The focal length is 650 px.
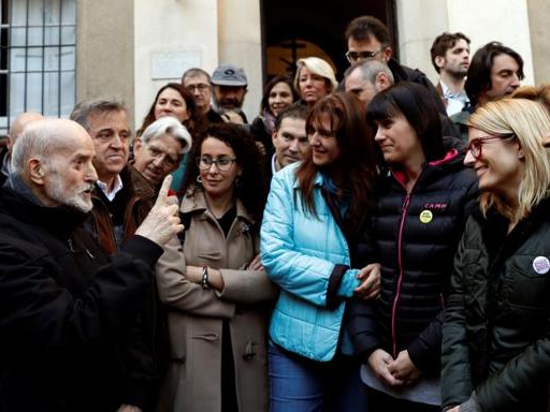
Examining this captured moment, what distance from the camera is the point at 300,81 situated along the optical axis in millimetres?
5051

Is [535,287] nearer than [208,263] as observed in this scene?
Yes

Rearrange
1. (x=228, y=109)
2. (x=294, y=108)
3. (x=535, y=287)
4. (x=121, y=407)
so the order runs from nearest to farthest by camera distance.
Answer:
(x=535, y=287) → (x=121, y=407) → (x=294, y=108) → (x=228, y=109)

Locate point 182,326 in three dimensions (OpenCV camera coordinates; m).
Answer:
(-0.49, 0.64, 3.48)

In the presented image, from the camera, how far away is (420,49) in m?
7.99

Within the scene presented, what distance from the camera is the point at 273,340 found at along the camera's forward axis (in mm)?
3489

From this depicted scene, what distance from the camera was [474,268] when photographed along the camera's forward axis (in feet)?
8.72

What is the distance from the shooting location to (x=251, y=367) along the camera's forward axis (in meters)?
3.52

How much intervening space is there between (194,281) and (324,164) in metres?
0.94

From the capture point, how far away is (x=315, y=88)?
500 cm

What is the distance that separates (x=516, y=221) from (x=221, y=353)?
1692mm

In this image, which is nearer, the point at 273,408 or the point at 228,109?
the point at 273,408

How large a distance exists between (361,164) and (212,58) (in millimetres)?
4430

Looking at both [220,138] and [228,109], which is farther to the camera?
[228,109]

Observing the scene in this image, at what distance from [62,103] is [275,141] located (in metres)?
5.18

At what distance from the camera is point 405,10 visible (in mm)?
8160

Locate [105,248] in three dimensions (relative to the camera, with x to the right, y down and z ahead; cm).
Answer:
(-83, 21, 324)

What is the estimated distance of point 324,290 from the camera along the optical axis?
325cm

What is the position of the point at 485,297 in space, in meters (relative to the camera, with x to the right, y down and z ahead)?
(0.83, 0.36, 2.56)

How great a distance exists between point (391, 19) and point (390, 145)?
5.78 meters

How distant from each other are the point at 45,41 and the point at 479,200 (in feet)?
24.2

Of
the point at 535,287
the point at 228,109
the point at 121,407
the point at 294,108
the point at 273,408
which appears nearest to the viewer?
the point at 535,287

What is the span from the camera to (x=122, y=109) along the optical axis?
12.2ft
